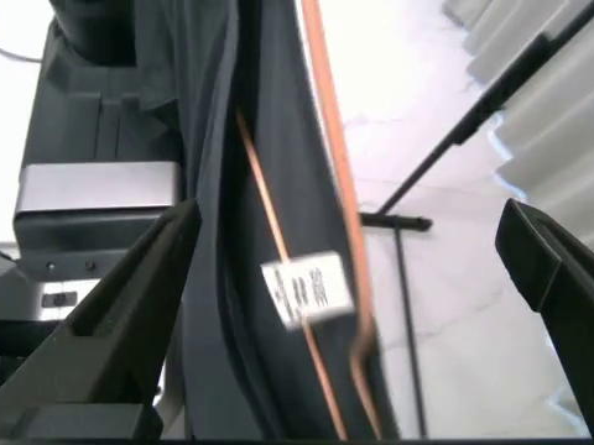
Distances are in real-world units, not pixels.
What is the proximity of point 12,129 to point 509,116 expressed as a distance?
169.6 centimetres

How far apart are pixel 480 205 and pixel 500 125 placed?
39.3 cm

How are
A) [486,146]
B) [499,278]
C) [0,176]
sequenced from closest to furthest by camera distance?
[0,176] → [499,278] → [486,146]

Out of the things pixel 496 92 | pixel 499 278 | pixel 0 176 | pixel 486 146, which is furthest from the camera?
pixel 486 146

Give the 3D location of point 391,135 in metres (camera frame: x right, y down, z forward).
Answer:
(0.354, -0.326, 1.471)

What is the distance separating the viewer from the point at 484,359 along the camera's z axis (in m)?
1.19

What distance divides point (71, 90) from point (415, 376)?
3.491ft

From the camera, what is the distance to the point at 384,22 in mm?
1729

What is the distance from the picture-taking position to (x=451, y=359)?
116.3 cm

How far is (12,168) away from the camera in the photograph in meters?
1.09

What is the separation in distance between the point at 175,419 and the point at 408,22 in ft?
6.21

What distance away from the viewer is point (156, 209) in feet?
1.26

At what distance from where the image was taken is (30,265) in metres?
0.38

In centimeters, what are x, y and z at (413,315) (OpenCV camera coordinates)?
(35.4, 28.2, 118.7)

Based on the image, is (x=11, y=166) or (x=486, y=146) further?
(x=486, y=146)

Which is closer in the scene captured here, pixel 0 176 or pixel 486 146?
pixel 0 176

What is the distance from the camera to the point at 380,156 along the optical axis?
1.42 meters

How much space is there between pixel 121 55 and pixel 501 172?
144.7 cm

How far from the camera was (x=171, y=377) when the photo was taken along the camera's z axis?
33.2 cm

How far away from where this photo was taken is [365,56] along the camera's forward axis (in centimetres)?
161.3

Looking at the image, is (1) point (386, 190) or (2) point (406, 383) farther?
(1) point (386, 190)

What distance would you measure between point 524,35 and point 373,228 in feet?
3.20

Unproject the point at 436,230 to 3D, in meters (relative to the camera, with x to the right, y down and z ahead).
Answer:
(0.477, 0.027, 1.341)
